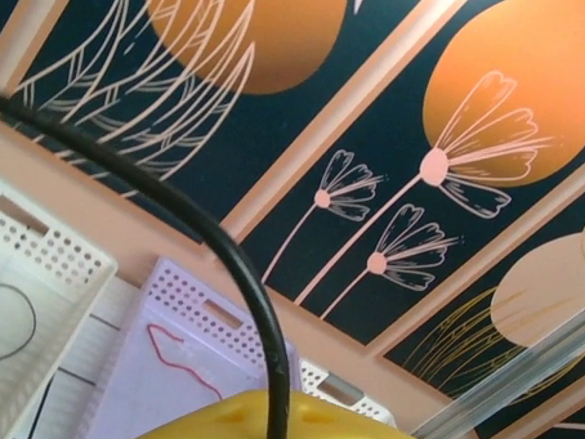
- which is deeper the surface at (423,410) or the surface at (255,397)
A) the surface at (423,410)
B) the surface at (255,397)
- A
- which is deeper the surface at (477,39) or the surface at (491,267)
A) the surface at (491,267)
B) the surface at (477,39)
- A
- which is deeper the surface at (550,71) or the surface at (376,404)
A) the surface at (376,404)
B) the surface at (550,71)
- A
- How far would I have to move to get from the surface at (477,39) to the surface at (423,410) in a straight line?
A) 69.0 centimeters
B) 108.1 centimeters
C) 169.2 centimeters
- A
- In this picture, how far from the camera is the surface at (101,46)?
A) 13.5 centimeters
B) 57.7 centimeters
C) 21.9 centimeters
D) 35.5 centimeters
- B
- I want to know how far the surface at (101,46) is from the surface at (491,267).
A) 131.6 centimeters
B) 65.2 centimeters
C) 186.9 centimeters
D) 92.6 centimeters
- B
